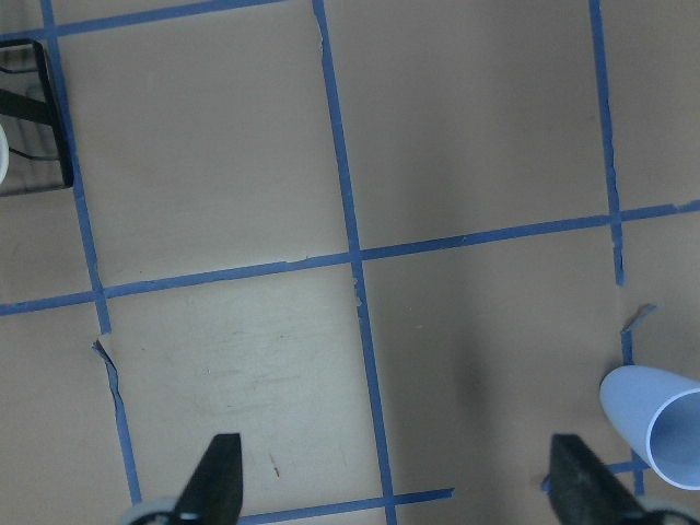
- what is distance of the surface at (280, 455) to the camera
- 48.5 cm from the camera.
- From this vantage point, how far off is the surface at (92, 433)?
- Looks like 48.3 cm.
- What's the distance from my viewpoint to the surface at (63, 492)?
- Roughly 48.8 cm.
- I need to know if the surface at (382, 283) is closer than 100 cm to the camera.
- Yes
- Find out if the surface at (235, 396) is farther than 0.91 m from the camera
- No
